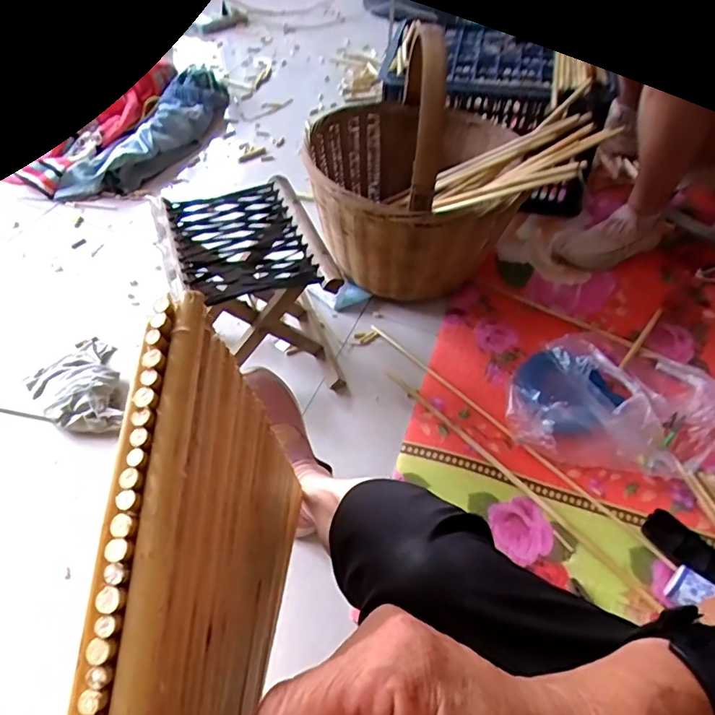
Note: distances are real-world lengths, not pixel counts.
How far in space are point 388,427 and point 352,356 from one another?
0.15 m

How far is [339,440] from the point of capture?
878 millimetres

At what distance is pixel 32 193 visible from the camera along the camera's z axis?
1.19m

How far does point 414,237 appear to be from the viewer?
859 mm

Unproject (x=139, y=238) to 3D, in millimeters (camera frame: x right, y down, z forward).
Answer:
(-451, -245, 1107)

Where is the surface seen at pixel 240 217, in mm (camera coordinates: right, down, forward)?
(-178, -213, 818)

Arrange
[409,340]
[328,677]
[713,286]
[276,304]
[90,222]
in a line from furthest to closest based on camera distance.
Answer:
[713,286] → [90,222] → [409,340] → [276,304] → [328,677]

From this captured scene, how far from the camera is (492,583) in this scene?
1.105ft

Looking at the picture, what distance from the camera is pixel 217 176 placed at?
127.9 cm

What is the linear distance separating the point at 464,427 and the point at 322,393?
24.3cm

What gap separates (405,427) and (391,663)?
71.1 cm

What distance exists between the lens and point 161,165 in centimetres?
125.2

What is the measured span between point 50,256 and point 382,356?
27.80 inches

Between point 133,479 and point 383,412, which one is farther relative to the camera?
point 383,412

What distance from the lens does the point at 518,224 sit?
1115mm

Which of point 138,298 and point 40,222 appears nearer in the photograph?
point 138,298

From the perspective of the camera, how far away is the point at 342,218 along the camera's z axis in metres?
0.89

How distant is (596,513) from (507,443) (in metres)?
0.16

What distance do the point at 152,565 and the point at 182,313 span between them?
3.61 inches

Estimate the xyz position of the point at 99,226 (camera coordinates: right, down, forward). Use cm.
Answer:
(-54.8, -27.8, 113.7)

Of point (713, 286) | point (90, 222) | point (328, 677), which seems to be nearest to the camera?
point (328, 677)

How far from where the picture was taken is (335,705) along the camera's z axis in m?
0.17

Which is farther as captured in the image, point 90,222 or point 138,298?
point 90,222
